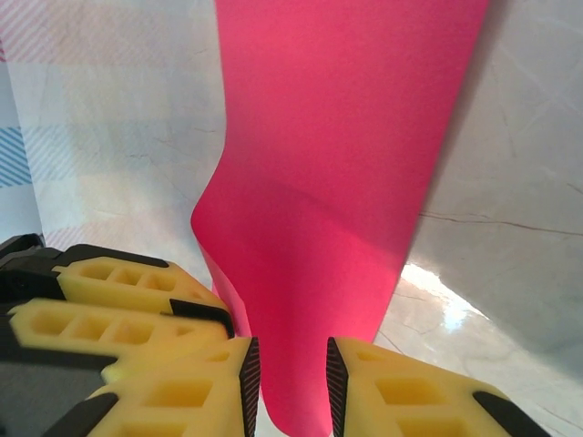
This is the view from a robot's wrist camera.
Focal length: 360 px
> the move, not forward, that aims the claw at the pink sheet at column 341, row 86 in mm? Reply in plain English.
Correction is 15 millimeters to the right and 60 millimeters up.
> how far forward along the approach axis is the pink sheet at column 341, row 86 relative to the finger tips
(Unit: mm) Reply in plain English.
Around 50 millimeters to go.
